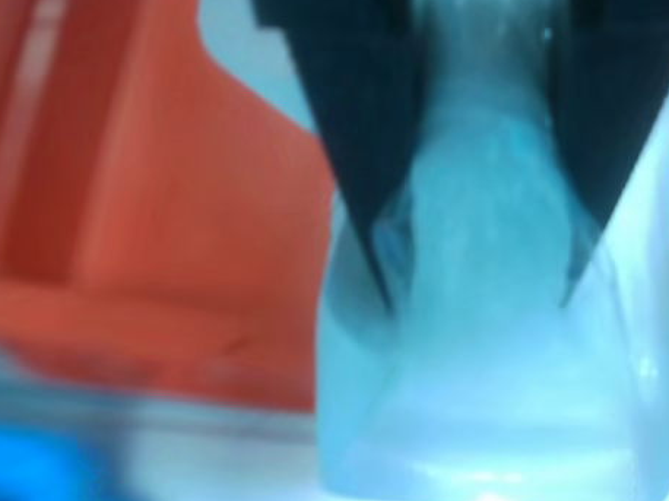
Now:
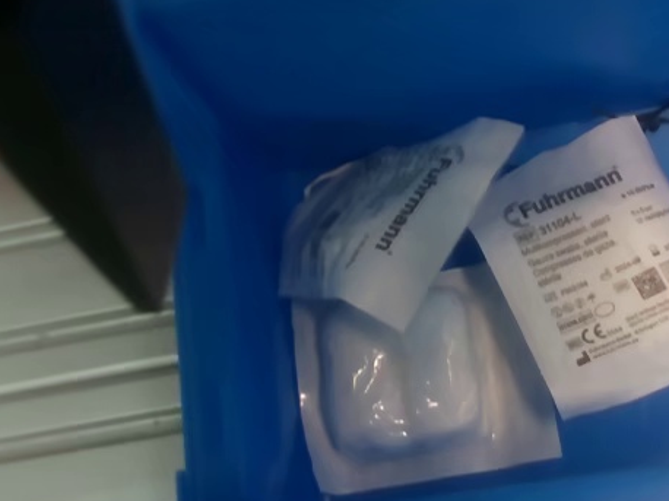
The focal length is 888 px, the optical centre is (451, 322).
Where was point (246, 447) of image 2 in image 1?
out of view
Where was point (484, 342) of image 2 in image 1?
out of view
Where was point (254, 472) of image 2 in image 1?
out of view
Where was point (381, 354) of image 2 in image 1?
out of view
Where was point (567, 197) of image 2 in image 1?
out of view
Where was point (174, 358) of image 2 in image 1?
out of view
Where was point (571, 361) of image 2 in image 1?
out of view
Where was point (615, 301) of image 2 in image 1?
out of view
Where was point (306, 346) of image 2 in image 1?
out of view
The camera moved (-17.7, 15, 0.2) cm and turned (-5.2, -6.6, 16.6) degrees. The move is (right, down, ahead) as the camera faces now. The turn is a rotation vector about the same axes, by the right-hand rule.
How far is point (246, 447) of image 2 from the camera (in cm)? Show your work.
Match in image 1: out of view, so can't triangulate
Estimated depth ≈ 25.6 cm
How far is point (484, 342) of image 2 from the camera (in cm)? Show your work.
Match in image 1: out of view, so can't triangulate
Estimated depth ≈ 29.9 cm
